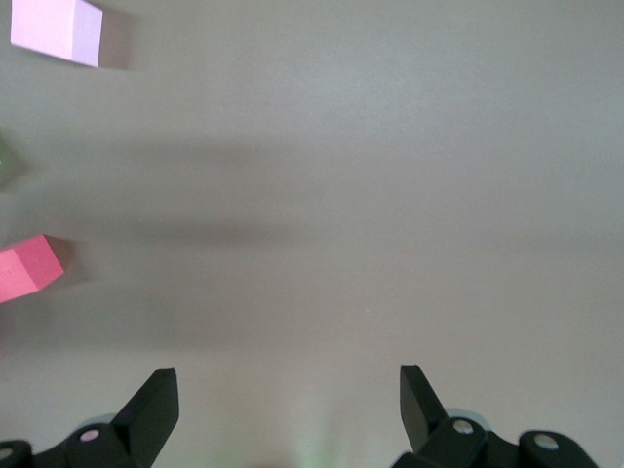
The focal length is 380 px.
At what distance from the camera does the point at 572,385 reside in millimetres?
646

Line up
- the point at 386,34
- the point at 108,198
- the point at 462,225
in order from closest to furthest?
the point at 386,34
the point at 108,198
the point at 462,225

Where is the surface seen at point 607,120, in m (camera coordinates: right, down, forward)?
(0.403, -0.158, 0.512)

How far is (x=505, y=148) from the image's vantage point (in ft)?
1.691

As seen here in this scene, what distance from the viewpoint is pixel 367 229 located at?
1.764 feet

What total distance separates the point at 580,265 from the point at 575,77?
277mm

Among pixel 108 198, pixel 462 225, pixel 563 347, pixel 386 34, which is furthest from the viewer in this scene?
pixel 563 347

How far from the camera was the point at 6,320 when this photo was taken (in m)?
0.546

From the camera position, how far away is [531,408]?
0.656 meters

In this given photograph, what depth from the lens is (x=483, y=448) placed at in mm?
97

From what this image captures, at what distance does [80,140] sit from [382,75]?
394mm

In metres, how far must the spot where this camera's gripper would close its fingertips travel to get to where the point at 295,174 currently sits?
0.373

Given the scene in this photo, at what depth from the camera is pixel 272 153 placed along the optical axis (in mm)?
498

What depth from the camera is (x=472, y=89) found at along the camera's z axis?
0.489 metres

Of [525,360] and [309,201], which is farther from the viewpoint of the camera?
[525,360]

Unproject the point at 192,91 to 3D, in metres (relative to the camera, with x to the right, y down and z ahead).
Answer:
(-0.152, -0.180, 0.468)

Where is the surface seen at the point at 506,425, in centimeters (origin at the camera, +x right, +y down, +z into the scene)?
(34.2, 33.8, 66.5)

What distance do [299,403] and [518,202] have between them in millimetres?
462

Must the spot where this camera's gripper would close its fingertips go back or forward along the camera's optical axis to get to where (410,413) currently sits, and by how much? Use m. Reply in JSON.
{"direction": "back", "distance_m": 0.027}

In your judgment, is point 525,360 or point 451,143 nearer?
point 451,143

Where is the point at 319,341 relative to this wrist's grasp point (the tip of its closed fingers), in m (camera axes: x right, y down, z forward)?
(0.019, 0.106, 0.425)

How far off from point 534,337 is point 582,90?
379mm

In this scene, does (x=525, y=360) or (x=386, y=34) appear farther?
(x=525, y=360)

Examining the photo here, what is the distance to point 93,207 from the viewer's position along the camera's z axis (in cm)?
50.4

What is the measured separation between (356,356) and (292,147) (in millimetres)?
339

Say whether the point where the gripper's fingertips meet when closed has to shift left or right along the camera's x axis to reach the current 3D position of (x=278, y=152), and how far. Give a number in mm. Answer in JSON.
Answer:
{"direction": "left", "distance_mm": 37}

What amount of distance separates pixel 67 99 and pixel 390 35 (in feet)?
1.336
